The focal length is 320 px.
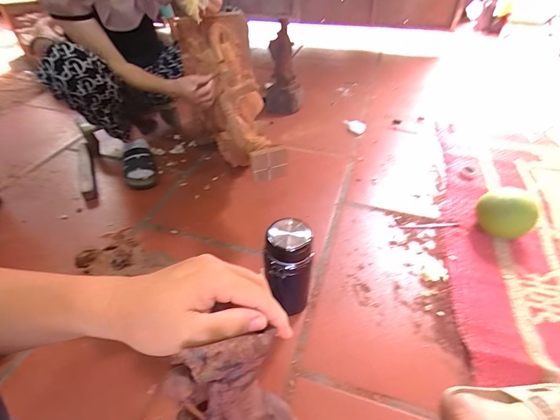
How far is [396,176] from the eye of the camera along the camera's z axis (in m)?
1.049

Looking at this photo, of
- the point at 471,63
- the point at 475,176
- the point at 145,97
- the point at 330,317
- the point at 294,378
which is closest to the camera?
the point at 294,378

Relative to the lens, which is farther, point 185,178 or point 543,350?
point 185,178

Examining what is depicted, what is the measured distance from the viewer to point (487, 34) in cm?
205.0

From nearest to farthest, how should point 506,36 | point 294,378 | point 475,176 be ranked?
point 294,378
point 475,176
point 506,36

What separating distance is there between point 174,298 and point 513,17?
268.2 centimetres

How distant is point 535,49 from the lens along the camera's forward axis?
6.155 feet

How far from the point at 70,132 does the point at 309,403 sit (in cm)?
124.8

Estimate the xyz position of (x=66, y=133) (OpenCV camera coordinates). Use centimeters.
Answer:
(-81.0, -29.1, 120.8)

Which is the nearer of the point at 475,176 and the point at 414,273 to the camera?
the point at 414,273

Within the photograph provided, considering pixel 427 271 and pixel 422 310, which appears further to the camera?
pixel 427 271

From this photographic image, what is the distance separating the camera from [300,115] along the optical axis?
131.0 centimetres

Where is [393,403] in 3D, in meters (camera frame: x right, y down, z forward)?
(0.199, 0.340, 0.560)

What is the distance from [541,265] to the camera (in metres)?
0.771

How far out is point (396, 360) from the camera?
0.616 meters

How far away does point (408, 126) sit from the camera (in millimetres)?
1275

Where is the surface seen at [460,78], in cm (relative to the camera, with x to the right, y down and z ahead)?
(96.2, -69.8, 169.4)

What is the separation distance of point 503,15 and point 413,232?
2025mm

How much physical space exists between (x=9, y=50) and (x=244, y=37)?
1.592 m

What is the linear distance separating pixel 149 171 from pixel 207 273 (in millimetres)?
859

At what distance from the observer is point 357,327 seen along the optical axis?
667 millimetres

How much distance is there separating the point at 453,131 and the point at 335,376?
108.0cm

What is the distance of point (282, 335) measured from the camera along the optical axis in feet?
0.834
